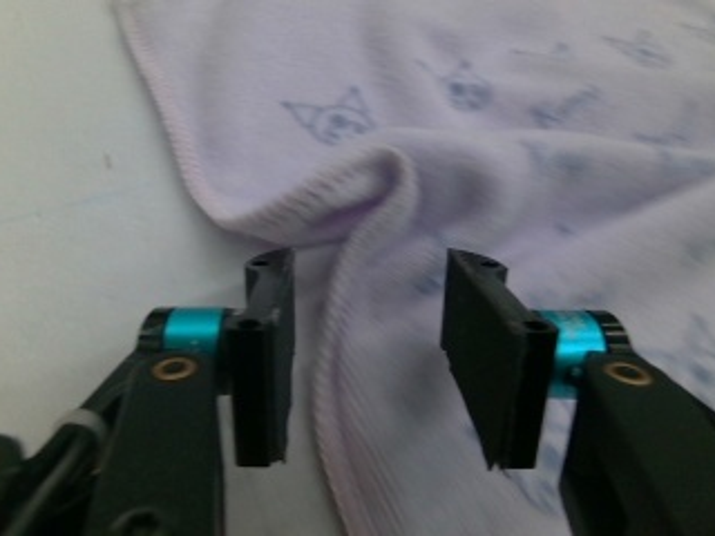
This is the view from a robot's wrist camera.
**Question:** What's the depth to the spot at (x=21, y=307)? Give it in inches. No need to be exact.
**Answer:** 4 inches.

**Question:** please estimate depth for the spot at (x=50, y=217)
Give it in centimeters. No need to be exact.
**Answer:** 12 centimeters.

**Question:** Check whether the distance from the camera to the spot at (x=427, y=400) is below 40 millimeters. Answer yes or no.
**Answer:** No.

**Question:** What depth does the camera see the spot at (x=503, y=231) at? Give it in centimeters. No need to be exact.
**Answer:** 14 centimeters.

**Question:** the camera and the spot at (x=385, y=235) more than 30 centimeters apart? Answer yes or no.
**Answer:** No.

